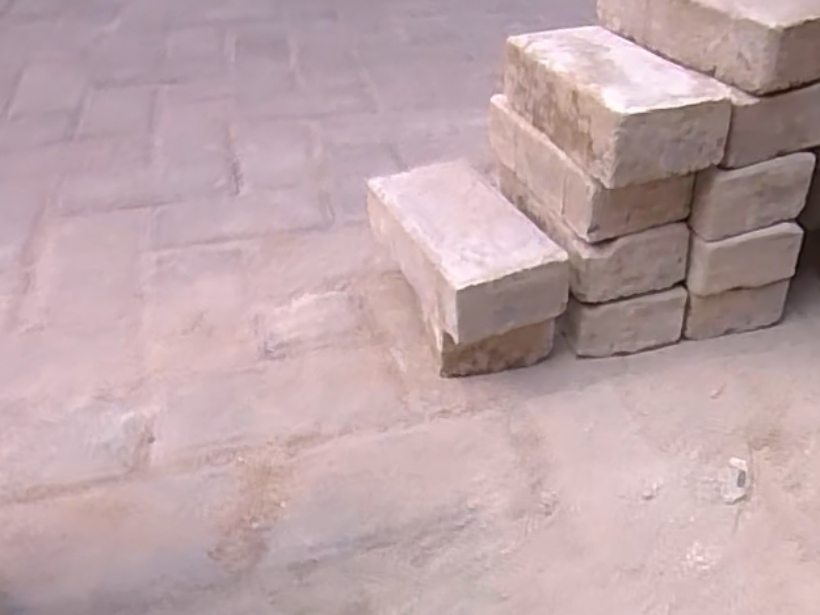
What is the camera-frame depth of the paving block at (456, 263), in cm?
70.5
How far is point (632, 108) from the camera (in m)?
0.640
